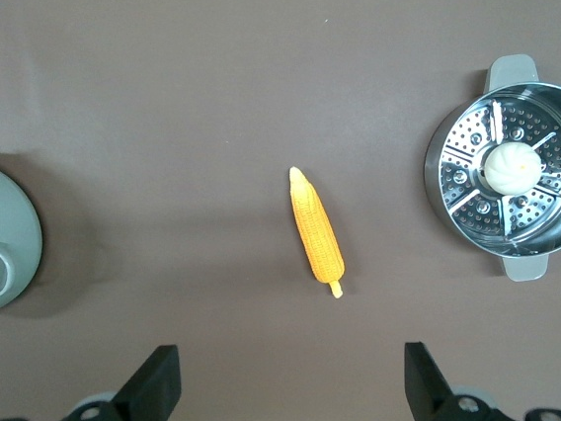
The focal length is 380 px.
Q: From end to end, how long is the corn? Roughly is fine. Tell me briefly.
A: About 21 cm.
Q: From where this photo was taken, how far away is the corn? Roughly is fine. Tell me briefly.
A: About 57 cm.
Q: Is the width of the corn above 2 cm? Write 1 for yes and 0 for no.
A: 1
